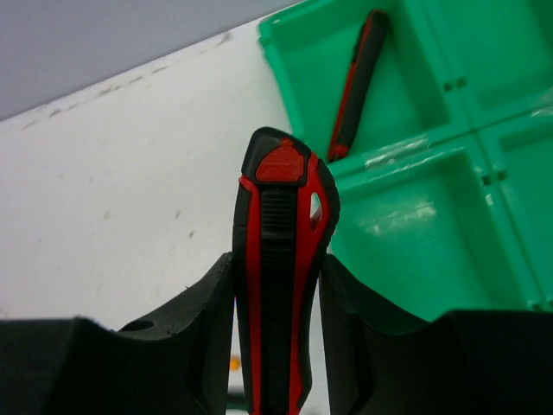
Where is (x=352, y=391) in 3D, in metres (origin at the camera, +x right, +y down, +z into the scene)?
(0.015, 0.039, 0.072)

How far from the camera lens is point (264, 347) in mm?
133

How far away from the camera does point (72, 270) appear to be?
0.39m

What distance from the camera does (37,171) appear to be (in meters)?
0.41

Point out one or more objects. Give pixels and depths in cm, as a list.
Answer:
- tray (415,246): 30.4 cm
- cutter (280,204): 12.0 cm

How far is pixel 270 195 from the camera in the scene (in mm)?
120

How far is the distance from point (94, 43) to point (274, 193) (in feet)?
1.11

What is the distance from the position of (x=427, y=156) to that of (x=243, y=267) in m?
0.17

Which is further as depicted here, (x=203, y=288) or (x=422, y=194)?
(x=422, y=194)

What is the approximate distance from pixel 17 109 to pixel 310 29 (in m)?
0.37

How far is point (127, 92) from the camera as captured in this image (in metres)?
0.39

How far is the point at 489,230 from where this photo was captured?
0.775ft

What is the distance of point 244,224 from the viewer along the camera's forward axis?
0.406ft

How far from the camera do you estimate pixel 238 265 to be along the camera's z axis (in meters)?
0.13

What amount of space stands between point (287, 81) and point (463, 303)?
238 mm

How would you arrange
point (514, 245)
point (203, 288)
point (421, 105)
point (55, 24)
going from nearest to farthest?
point (203, 288), point (514, 245), point (421, 105), point (55, 24)

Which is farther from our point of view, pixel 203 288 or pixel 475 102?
pixel 475 102

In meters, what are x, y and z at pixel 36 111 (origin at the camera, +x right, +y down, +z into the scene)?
(-0.305, -0.122, 0.420)
